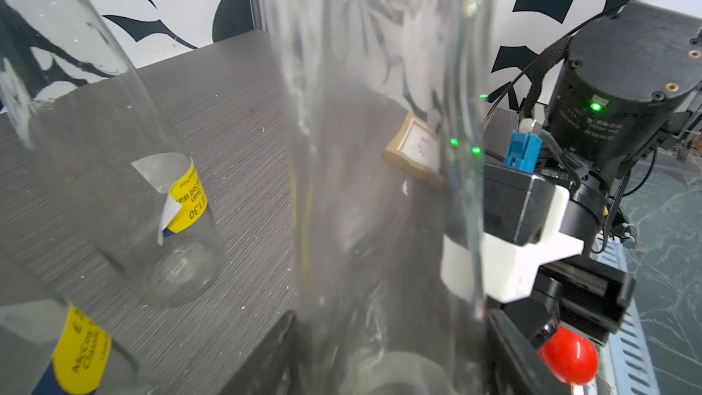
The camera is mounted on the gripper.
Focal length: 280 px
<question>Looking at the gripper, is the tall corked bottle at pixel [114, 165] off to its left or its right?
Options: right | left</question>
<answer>left</answer>
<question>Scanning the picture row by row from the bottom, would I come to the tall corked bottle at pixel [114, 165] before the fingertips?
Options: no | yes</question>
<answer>no</answer>
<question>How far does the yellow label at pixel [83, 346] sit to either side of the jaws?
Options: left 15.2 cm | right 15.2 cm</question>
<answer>left 15.2 cm</answer>
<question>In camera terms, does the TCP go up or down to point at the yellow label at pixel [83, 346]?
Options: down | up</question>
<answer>down</answer>
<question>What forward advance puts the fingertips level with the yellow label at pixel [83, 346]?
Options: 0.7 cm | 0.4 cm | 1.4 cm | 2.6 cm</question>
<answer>2.6 cm</answer>
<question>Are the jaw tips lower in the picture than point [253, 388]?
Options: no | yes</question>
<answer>no</answer>
